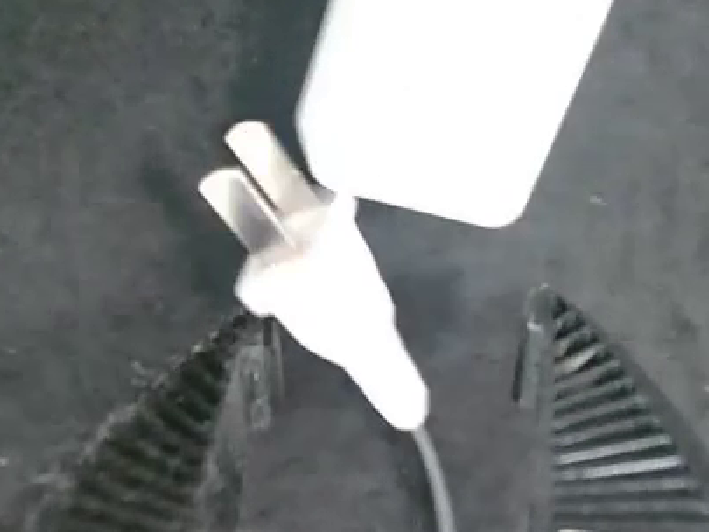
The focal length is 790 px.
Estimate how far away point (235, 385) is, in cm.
11.1
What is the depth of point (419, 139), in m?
0.11
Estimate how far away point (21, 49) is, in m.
0.10
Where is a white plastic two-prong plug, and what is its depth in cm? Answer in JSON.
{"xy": [310, 275], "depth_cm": 12.1}
